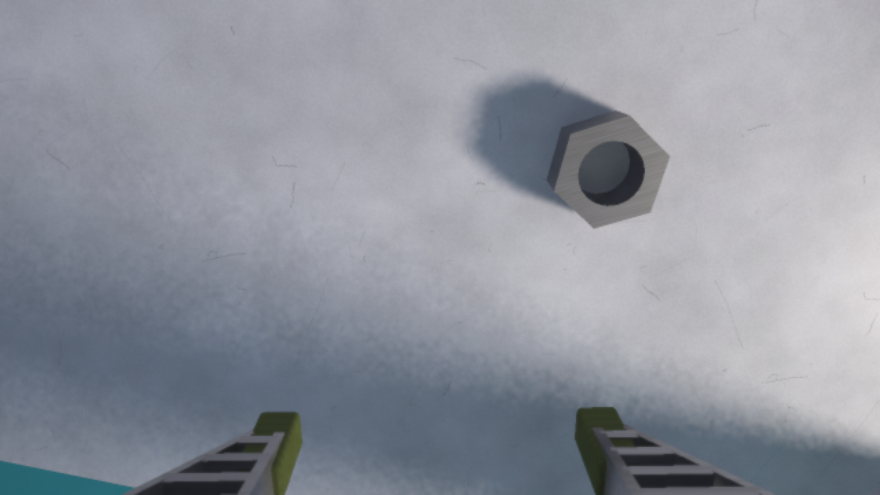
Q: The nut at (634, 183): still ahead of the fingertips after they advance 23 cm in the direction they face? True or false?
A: False
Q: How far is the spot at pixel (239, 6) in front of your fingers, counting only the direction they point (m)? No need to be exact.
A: 0.12 m
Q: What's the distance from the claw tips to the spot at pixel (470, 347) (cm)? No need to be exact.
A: 13 cm
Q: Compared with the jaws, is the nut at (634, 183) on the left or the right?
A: Right
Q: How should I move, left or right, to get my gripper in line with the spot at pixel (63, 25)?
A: Left
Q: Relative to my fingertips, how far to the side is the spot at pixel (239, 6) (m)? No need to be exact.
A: Left by 0.08 m
